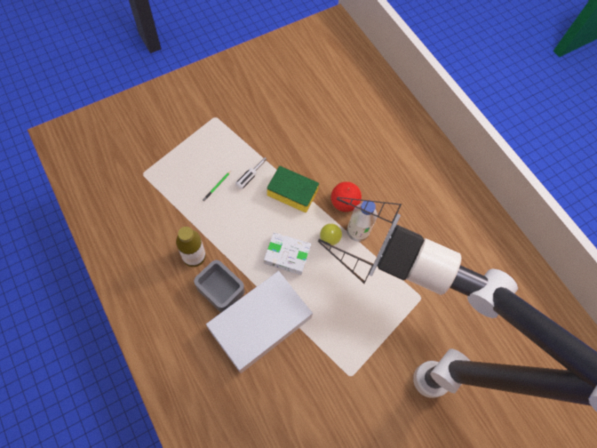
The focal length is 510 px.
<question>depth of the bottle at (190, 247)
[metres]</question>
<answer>1.063</answer>
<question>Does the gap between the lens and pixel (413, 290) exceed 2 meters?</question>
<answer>no</answer>
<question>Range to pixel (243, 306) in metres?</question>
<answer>1.076</answer>
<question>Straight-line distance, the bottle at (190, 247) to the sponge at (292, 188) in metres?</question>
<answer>0.287</answer>
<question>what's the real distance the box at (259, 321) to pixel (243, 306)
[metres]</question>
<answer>0.047</answer>
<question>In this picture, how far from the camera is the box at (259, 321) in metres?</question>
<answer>1.065</answer>
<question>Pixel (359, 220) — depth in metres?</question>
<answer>1.114</answer>
